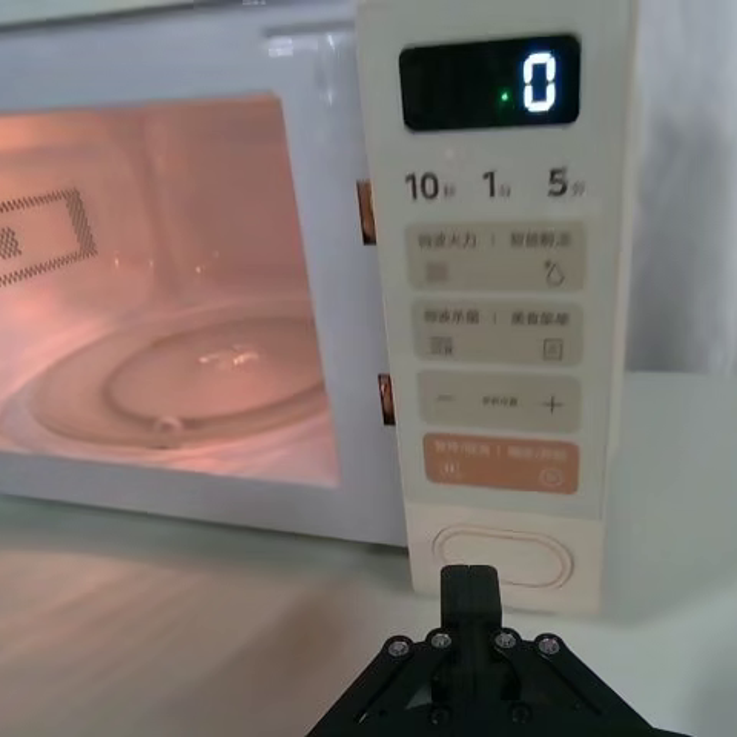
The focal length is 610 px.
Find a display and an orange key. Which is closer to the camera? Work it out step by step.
Display: pixel (490, 82), depth ≈ 17.3 cm
Orange key: pixel (499, 461), depth ≈ 22.8 cm
Depths: 17.3 < 22.8
Closer to the camera: display
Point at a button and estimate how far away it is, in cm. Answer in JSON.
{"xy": [502, 555], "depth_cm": 24.7}
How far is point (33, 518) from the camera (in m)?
0.355
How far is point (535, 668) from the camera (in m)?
0.134
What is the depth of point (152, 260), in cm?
54.7
